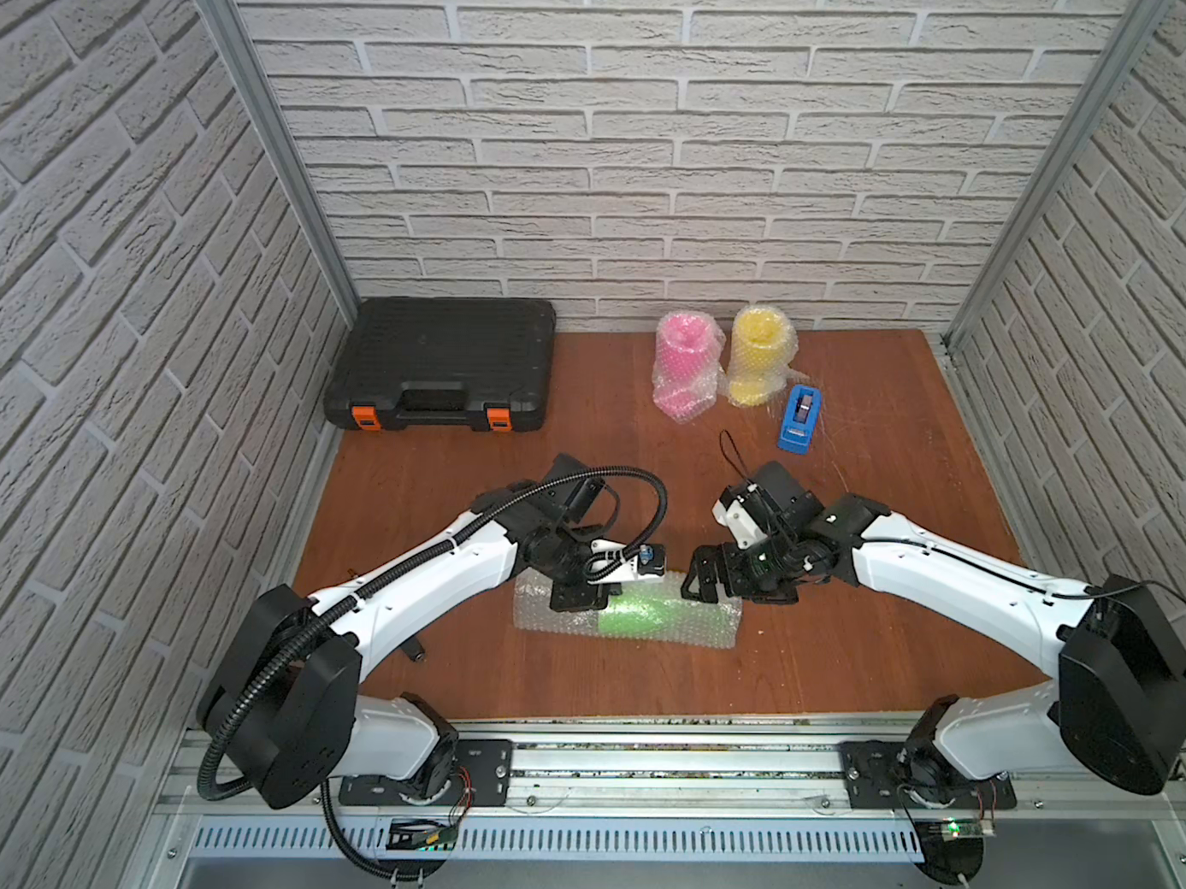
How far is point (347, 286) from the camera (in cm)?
115.1
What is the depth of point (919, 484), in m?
1.025
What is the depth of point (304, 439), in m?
1.059
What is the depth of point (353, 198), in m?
1.038
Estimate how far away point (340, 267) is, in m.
1.116
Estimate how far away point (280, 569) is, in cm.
97.2
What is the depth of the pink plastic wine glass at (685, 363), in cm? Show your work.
Actual span: about 17.7 cm
Edges: (680, 413), (690, 313)
Span in the image = sqrt((690 - 680)^2 + (413 - 313)^2) = 100 px
Focal length: about 620 px
Distance = focal length * actual span / span in the image = 620 * 17.7 / 100 = 109.7 cm
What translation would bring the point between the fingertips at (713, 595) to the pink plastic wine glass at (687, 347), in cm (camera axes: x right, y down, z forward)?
-2.1, -34.2, 15.6
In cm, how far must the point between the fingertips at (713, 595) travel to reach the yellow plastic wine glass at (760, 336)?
44.9
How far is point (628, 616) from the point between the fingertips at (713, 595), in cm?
11.7
